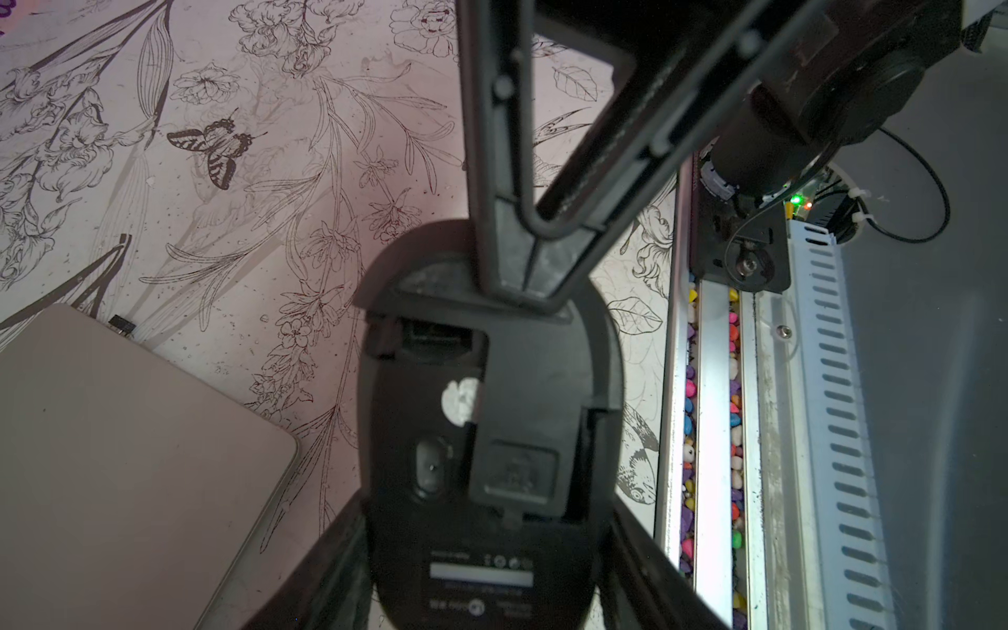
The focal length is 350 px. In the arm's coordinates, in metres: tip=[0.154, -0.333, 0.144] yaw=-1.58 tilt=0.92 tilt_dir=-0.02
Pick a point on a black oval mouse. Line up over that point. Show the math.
Black oval mouse: pixel (523, 393)
Going straight down, the gripper lands at: (488, 508)
Gap right in the picture ≈ 0.006 m
Gap up in the picture ≈ 0.020 m
Picture right, in the arm's axes = (cos(yaw), sin(yaw)) = (cos(-1.58), sin(-1.58)) = (-0.009, -1.000)
Picture up, in the arm's axes = (-sin(yaw), cos(yaw)) = (1.000, -0.009)
Move = gap right × picture right + gap up × picture up = 0.006 × (-0.009, -1.000) + 0.020 × (1.000, -0.009) = (0.020, -0.006) m
Target = tip + move = (0.154, -0.333) + (0.020, -0.006) = (0.174, -0.339) m
Length of the move = √(0.020² + (-0.006)²) = 0.021 m
Lined up to begin with (within 0.02 m)? 0.021 ≥ 0.02, so no
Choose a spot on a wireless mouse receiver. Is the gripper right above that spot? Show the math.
Wireless mouse receiver: pixel (436, 339)
Going straight down, the gripper lands at: (488, 508)
Gap right in the picture ≈ -0.011 m
Gap up in the picture ≈ 0.030 m
Picture right, in the arm's axes = (cos(yaw), sin(yaw)) = (cos(-1.58), sin(-1.58)) = (-0.009, -1.000)
Picture up, in the arm's axes = (-sin(yaw), cos(yaw)) = (1.000, -0.009)
Move = gap right × picture right + gap up × picture up = -0.011 × (-0.009, -1.000) + 0.030 × (1.000, -0.009) = (0.030, 0.011) m
Target = tip + move = (0.154, -0.333) + (0.030, 0.011) = (0.184, -0.322) m
Length of the move = √(0.030² + 0.011²) = 0.032 m
Lined up (within 0.02 m)? 0.032 ≥ 0.02, so no
